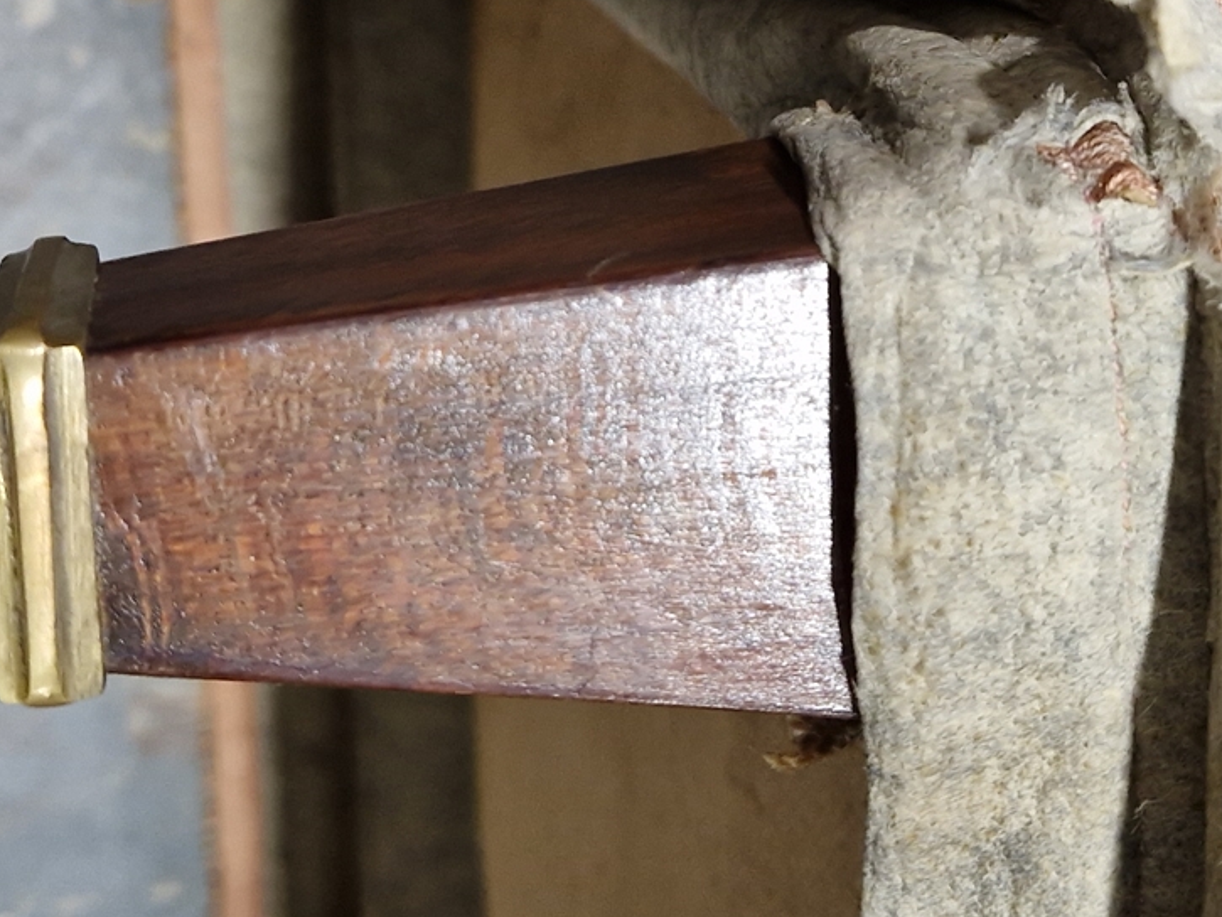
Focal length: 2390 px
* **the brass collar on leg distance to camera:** 211 mm
